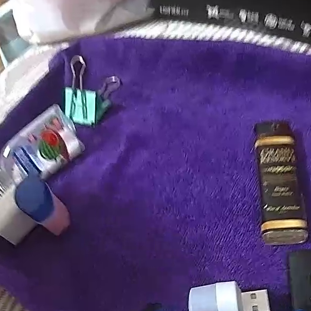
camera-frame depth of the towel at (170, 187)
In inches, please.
approximately 7.7 in
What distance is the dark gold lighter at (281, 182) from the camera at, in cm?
approximately 16.2 cm
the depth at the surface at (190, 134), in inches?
approximately 8.6 in
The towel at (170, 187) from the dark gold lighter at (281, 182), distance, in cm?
approximately 6.6 cm
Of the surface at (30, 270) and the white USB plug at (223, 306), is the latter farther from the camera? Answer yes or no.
no
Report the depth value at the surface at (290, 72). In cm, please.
approximately 19.9 cm
